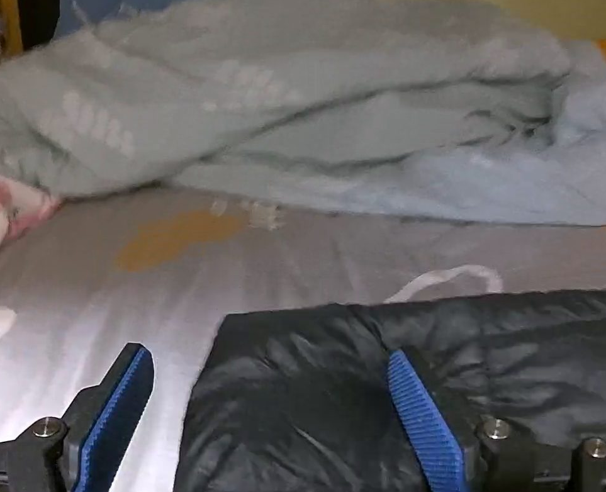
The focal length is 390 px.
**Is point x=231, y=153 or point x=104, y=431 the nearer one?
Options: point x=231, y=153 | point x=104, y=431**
point x=104, y=431

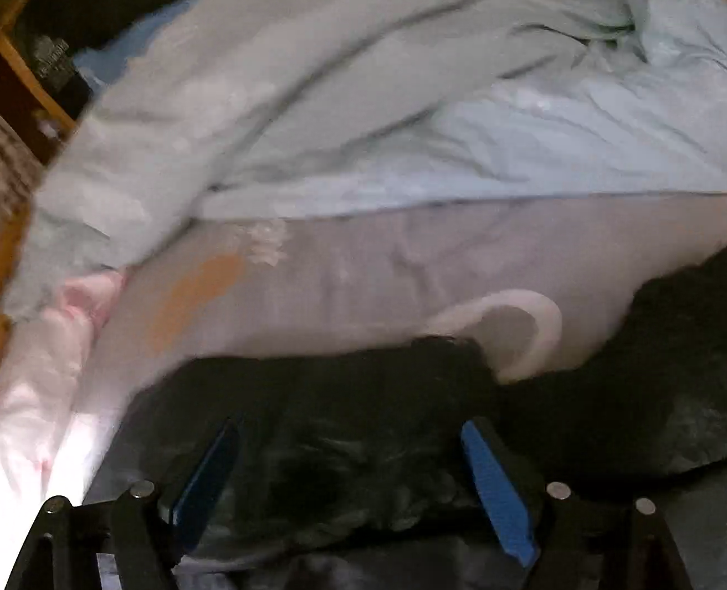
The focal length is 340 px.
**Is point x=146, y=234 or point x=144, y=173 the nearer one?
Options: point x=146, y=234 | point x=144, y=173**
point x=144, y=173

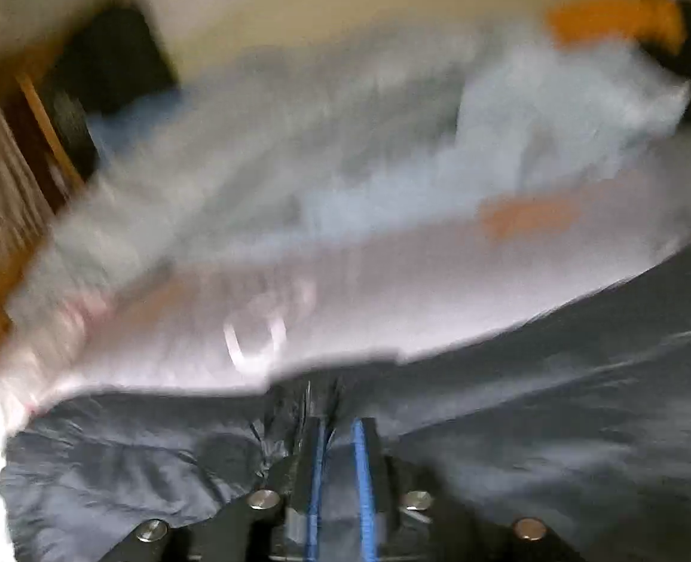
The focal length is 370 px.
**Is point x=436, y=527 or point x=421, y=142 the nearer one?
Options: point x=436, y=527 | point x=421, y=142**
point x=436, y=527

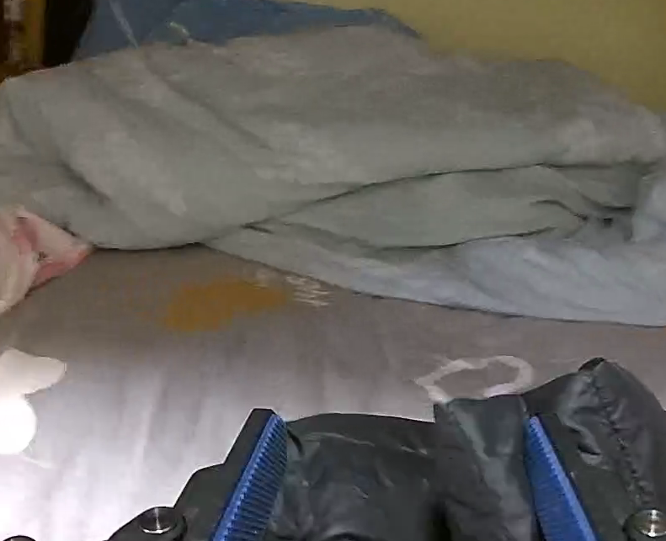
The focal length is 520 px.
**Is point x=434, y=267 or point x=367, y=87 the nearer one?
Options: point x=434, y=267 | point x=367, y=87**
point x=434, y=267

